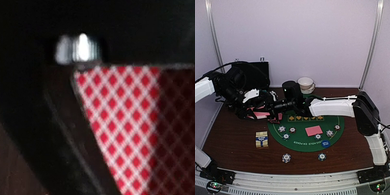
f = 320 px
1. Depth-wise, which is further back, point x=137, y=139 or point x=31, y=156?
Point x=137, y=139.
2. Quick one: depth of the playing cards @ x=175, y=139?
Approximately 2.9 inches.
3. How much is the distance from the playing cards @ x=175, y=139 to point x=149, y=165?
Approximately 0.4 inches.
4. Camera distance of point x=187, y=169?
Approximately 2.9 inches.
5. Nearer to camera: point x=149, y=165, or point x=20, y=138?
Point x=20, y=138.
